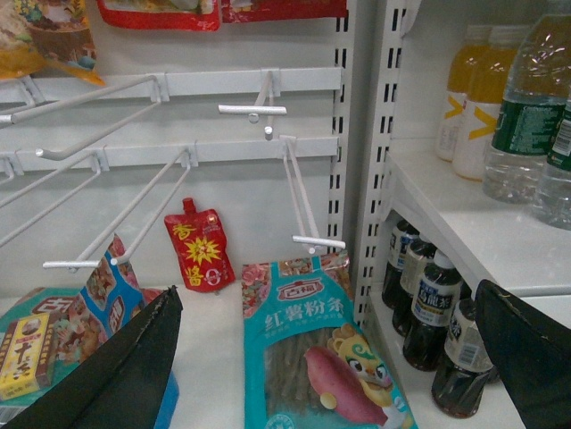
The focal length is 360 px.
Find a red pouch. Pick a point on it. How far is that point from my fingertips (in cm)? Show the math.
Where the fingertips would meet: at (324, 306), depth ~ 10.0 cm
Red pouch: at (198, 255), depth ~ 62.7 cm
Forward = object depth - fingertip depth = 62.7 - 10.0 = 52.7 cm
Right of the fingertips ~ -17.4 cm
Down from the fingertips ~ 2.9 cm
Straight-line distance = sqrt(forward**2 + right**2 + down**2) = sqrt(52.7**2 + (-17.4)**2 + 2.9**2) = 55.6 cm
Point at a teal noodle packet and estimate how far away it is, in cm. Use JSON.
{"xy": [312, 358], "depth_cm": 46.6}
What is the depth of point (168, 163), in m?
0.525
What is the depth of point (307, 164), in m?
0.587
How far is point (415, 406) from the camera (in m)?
0.514
